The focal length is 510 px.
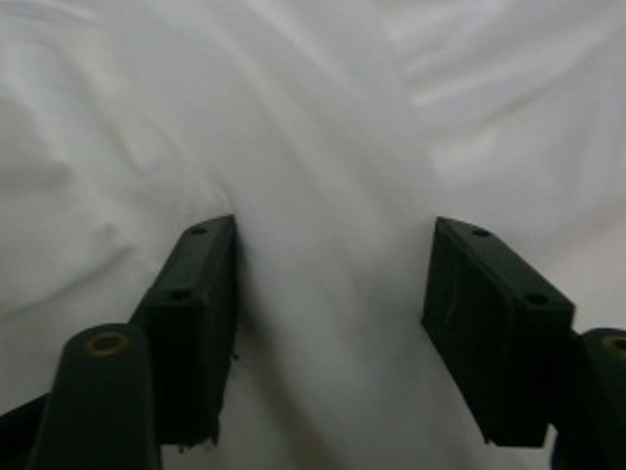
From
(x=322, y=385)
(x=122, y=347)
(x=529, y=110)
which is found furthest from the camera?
(x=529, y=110)

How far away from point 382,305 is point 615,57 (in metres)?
0.132

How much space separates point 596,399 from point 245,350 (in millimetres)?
71

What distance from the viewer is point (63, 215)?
4.74 inches

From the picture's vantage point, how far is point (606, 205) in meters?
0.149

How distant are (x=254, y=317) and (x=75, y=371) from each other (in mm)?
56

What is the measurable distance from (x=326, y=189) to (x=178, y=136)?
0.145 ft

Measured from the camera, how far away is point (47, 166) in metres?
0.128

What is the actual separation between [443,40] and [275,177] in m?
0.083

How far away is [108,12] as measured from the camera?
15.8 centimetres

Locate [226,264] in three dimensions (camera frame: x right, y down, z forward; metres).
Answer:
(-0.017, 0.006, 0.097)

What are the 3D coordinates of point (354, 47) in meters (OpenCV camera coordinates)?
(0.012, -0.057, 0.154)

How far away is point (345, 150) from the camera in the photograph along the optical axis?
0.444ft

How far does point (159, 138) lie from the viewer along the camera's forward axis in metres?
0.137

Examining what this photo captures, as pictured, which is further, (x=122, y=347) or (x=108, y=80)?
(x=108, y=80)

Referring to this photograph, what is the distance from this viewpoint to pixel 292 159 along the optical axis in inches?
5.21

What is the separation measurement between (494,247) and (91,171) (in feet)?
0.329

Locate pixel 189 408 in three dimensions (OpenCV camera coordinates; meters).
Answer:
(-0.019, 0.026, 0.076)

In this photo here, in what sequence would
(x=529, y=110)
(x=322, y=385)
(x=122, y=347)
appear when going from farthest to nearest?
1. (x=529, y=110)
2. (x=322, y=385)
3. (x=122, y=347)

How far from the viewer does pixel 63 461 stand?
1.95 inches

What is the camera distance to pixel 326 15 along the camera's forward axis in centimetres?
15.7

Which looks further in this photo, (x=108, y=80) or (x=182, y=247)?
(x=108, y=80)

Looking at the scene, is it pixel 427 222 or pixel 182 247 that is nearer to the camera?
pixel 182 247
